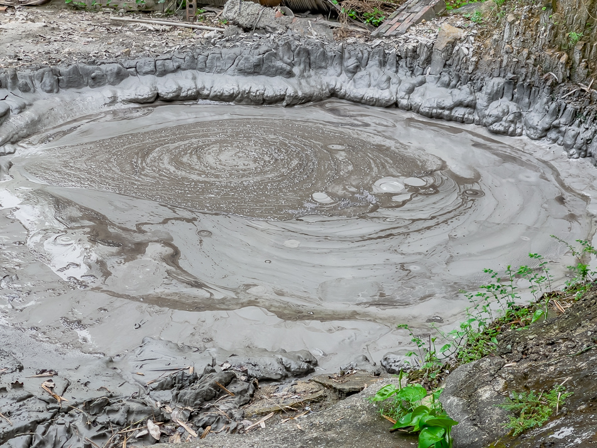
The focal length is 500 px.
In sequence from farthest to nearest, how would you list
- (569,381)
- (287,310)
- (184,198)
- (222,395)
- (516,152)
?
(516,152) > (184,198) > (287,310) > (222,395) > (569,381)

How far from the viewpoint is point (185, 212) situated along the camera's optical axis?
4.47 m

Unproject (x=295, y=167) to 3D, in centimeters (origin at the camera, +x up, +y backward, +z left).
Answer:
(61, -530, 4)

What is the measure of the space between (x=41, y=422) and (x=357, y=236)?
2.74 m

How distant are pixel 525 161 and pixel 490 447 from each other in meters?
4.64

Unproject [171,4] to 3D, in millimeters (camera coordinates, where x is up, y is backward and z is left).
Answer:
(3827, -8641, 2220)

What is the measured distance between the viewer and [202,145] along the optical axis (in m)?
5.61

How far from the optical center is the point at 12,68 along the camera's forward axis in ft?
19.5

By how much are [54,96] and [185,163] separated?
88.5 inches

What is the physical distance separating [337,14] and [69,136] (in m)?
4.60

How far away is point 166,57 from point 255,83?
1230 mm

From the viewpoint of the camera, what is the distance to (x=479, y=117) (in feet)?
20.1

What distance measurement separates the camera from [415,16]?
7180 millimetres

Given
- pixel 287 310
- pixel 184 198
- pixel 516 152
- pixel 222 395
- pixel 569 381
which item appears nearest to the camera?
pixel 569 381

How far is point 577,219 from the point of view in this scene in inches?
178

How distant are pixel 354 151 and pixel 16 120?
152 inches

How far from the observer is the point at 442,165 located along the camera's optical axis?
5359 millimetres

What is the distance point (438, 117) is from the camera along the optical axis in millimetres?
6363

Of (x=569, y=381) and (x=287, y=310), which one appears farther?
(x=287, y=310)

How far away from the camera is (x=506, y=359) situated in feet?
6.64

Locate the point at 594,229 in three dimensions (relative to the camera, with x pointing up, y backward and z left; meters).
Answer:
(-0.04, -4.38, -2.61)

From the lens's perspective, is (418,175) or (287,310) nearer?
(287,310)

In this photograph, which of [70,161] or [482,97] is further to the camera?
[482,97]
